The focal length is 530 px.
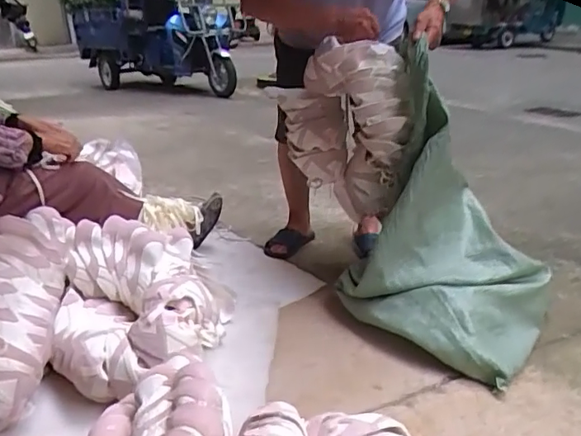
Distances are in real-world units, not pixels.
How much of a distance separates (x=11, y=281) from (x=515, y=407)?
1043 millimetres

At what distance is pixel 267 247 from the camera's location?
1.741 meters

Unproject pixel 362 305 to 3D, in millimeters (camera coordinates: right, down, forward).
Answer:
(178, 214, 1306)

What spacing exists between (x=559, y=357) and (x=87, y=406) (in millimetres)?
1078

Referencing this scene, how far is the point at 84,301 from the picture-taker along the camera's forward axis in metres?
1.181

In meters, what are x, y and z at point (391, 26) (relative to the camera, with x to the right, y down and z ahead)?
(0.284, -0.537, 1.487)

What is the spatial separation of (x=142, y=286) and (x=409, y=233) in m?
0.622

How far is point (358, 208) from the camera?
56.78 inches

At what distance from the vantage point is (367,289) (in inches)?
51.59

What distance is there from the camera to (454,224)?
1.332 meters

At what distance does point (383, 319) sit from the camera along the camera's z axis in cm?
125.9

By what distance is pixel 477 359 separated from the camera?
44.02 inches

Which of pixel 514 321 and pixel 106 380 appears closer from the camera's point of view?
pixel 106 380

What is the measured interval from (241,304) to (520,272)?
716 mm

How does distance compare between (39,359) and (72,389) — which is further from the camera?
(72,389)

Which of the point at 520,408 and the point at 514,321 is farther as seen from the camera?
the point at 514,321

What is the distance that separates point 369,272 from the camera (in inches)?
51.12

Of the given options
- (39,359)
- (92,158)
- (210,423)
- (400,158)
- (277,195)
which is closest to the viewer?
(210,423)

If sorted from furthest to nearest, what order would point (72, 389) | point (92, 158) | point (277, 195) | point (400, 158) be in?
point (277, 195) > point (92, 158) > point (400, 158) > point (72, 389)

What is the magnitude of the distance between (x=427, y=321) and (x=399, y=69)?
0.575 metres

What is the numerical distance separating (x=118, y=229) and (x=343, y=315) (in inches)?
24.67

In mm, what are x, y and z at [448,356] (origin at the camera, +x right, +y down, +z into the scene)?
(344, 301, 1149)

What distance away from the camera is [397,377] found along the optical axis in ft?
3.807
